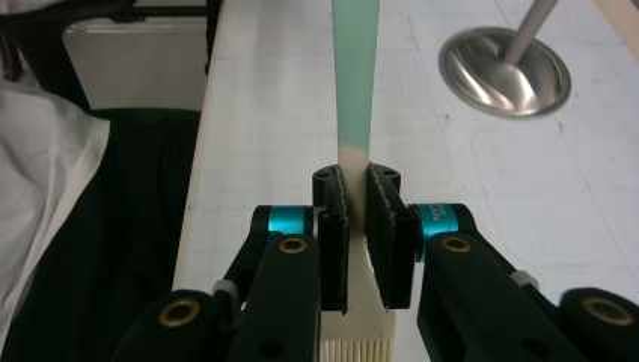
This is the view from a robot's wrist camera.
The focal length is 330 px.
- nearest pick (the spot at x=597, y=217, the spot at x=70, y=219): The spot at x=597, y=217
- further back: the spot at x=330, y=160 or the spot at x=379, y=207: The spot at x=330, y=160
- real distance the spot at x=404, y=198 to the spot at x=70, y=219: 356 mm
- measured depth of the spot at x=606, y=50: 397 mm
- the spot at x=404, y=198 camera range: 302 mm
- dist the spot at x=103, y=175 to the spot at x=597, y=217: 522 mm
- viewer distance to the spot at x=103, y=175: 392 mm
